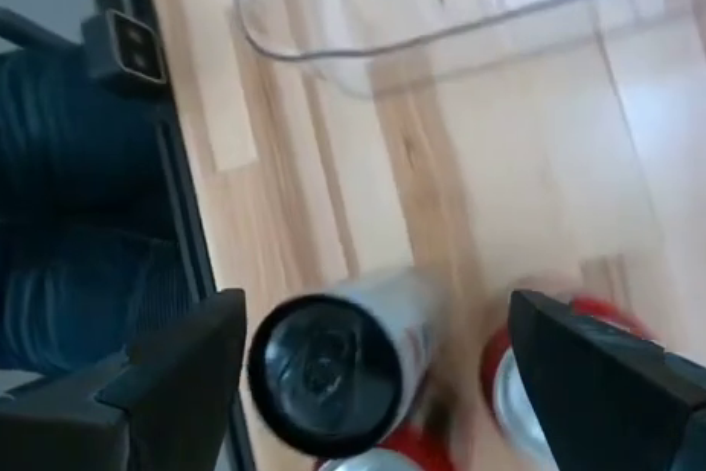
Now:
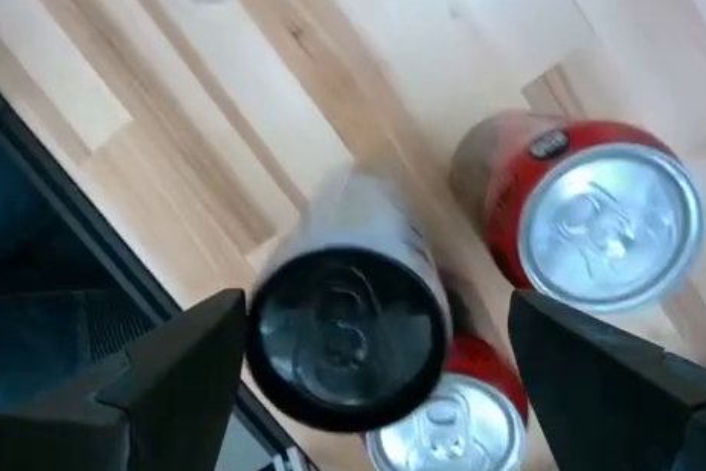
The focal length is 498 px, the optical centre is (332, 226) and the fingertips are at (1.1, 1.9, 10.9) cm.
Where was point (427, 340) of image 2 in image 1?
[386, 406]
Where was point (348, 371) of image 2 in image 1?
[316, 398]
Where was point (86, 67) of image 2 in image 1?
[242, 109]
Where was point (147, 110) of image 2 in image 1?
[270, 157]
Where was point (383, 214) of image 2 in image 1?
[406, 306]
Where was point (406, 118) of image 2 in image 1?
[471, 247]
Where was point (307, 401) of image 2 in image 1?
[277, 407]
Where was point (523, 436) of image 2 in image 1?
out of view
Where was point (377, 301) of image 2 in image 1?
[360, 356]
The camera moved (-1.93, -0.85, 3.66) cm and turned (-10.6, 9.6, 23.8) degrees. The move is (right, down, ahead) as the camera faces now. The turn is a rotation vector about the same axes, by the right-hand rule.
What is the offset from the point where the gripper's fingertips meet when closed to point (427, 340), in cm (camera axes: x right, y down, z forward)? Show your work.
Same point in image 1: (386, 406)
Lens distortion: small
Without the rotation = (386, 406) rotated by (10.6, -9.6, -23.8) degrees = (350, 290)
Shift in x = 350 - 427 = -77 px
Pixels from centre = 350 - 332 = 18 px
Depth = (focal length · move right - pixels from centre · move ahead) / shift = (498 · (-1.93) - 18 · 3.66) / (-77) = (-961.14 - 65.88) / (-77) = -1027.02 / (-77) = 13.3 cm
Right of the camera = (x - centre x) · depth / focal length = (427 - 332) · 13.3 / 498 = 2.5 cm
Down from the camera = (y - centre y) · depth / focal length = (340 - 226) · 13.3 / 498 = 3.0 cm
From the fingertips = (right, down, depth) - fingertips = (2.5, 3.0, 13.3) - (1.1, 1.9, 10.9) = (1.4, 1.1, 2.4) cm
Would closing now pinch that exact spot? no
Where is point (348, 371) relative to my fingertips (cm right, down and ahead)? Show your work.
Same point in image 1: (316, 398)
Lens distortion: small
Without the rotation = (316, 398) rotated by (10.6, -9.6, -23.8) degrees = (286, 312)
Shift in x = 286 - 348 = -62 px
Pixels from centre = 286 - 332 = -46 px
Depth = (focal length · move right - pixels from centre · move ahead) / shift = (498 · (-1.93) - (-46) · 3.66) / (-62) = (-961.14 - (-168.36)) / (-62) = -792.78 / (-62) = 12.8 cm
Right of the camera = (x - centre x) · depth / focal length = (348 - 332) · 12.8 / 498 = 0.4 cm
Down from the camera = (y - centre y) · depth / focal length = (371 - 226) · 12.8 / 498 = 3.7 cm
From the fingertips = (right, down, depth) - fingertips = (0.4, 3.7, 12.8) - (1.1, 1.9, 10.9) = (-0.7, 1.8, 1.9) cm
Would closing now pinch that exact spot? no
